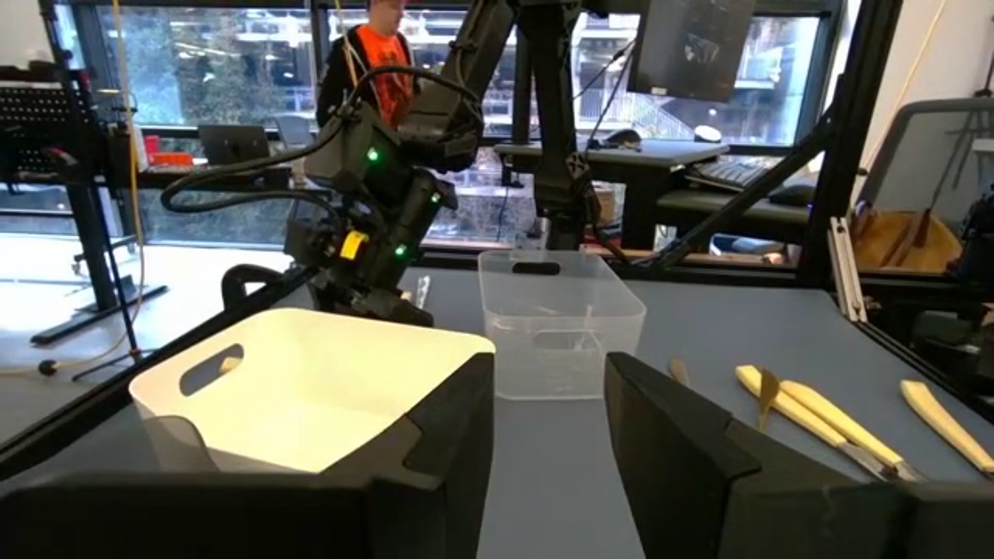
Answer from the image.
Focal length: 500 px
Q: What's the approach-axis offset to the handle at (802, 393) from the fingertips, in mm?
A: 274
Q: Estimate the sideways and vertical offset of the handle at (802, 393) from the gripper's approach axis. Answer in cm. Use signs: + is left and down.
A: (-24.6, 17.8)
